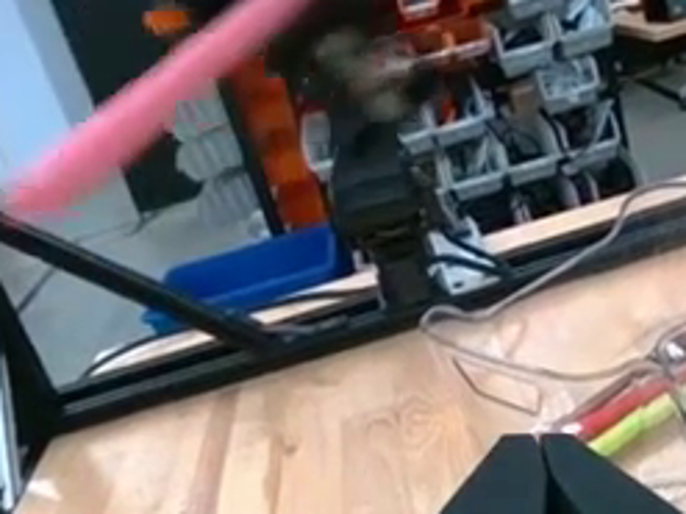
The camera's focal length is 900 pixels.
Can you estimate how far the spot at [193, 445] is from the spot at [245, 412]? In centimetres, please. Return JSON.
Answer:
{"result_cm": 5.2}
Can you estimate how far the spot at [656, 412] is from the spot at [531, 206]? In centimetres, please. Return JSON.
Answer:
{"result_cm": 204.9}
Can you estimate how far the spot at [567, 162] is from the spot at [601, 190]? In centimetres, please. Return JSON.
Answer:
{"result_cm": 14.5}
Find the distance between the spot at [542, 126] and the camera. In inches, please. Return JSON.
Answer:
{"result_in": 98.0}
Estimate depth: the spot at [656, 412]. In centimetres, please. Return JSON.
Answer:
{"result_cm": 54.8}
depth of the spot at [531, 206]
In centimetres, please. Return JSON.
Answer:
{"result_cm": 255.3}
